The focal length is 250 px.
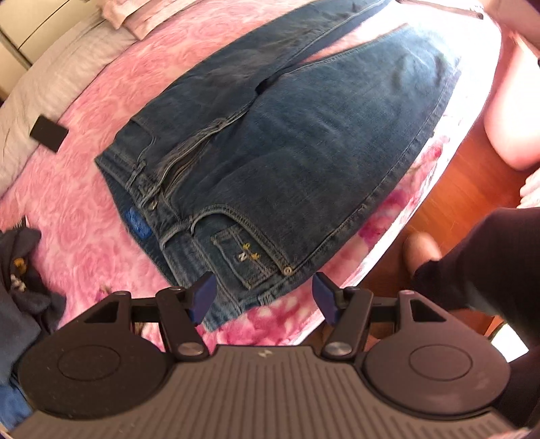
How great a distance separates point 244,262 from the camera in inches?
9.98

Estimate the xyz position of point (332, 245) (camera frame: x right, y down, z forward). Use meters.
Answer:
(0.066, 0.022, 0.253)

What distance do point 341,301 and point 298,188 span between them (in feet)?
0.64

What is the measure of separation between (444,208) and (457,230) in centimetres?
10.4

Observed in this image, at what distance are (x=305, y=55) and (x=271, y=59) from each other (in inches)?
2.36

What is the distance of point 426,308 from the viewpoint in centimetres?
7.7

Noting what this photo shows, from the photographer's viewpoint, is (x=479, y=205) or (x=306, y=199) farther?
(x=479, y=205)

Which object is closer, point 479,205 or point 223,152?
point 223,152

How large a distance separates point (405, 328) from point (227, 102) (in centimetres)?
35.4

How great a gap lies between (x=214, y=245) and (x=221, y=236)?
0.01m

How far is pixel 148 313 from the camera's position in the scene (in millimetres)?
86

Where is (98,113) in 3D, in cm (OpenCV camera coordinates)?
(-39.9, -26.0, 43.6)

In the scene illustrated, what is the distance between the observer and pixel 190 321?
0.07 m

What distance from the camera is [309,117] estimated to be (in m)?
0.31

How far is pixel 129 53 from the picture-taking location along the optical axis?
50.4 centimetres

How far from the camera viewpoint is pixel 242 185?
0.928 feet

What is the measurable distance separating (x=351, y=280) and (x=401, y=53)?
1.395 ft

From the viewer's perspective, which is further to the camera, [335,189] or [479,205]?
[479,205]

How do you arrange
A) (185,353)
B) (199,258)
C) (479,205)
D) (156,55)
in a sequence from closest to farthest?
(185,353), (199,258), (156,55), (479,205)

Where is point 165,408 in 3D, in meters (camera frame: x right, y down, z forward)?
(-0.022, 0.040, 0.039)

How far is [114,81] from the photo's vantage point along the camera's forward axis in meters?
0.47

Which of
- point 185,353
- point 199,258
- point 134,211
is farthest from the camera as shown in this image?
point 134,211

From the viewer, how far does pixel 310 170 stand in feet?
0.92
